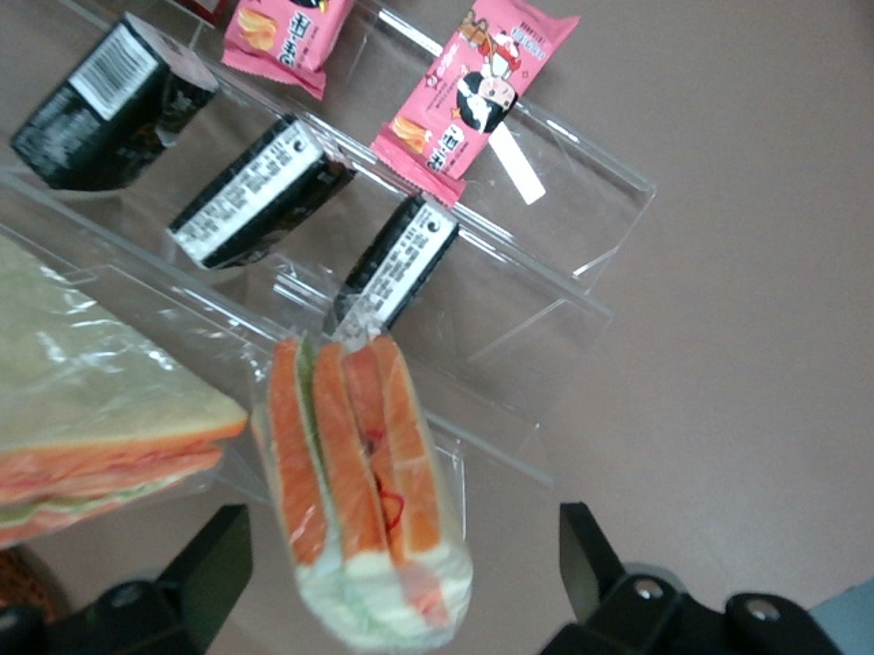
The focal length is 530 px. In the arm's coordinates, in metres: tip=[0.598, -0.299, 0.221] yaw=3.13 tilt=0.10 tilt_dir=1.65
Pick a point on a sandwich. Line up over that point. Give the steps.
Sandwich: pixel (358, 478)
Where the gripper would land: (409, 508)
Error right in the picture ≈ -0.014 m
Error up in the picture ≈ 0.012 m
Picture right, in the arm's axes = (cos(yaw), sin(yaw)) = (cos(3.13), sin(3.13)) = (-1.000, 0.012)
Picture up, in the arm's axes = (-sin(yaw), cos(yaw)) = (-0.012, -1.000)
Move = error right × picture right + error up × picture up = -0.014 × (-1.000, 0.012) + 0.012 × (-0.012, -1.000) = (0.014, -0.012) m
Goal = tip + move = (0.598, -0.299) + (0.014, -0.012) = (0.612, -0.311) m
Distance to move = √(0.014² + (-0.012)²) = 0.018 m
Lined up before the move (within 0.02 m)? 0.018 < 0.02, so yes
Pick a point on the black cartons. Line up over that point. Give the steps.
Black cartons: pixel (399, 261)
Where the gripper would land: (409, 508)
Error right in the picture ≈ -0.007 m
Error up in the picture ≈ 0.065 m
Picture right, in the arm's axes = (cos(yaw), sin(yaw)) = (cos(3.13), sin(3.13)) = (-1.000, 0.012)
Picture up, in the arm's axes = (-sin(yaw), cos(yaw)) = (-0.012, -1.000)
Move = error right × picture right + error up × picture up = -0.007 × (-1.000, 0.012) + 0.065 × (-0.012, -1.000) = (0.006, -0.065) m
Goal = tip + move = (0.598, -0.299) + (0.006, -0.065) = (0.604, -0.364) m
Distance to move = √(0.006² + (-0.065)²) = 0.065 m
Lined up before the move (within 0.02 m)? 0.065 ≥ 0.02, so no
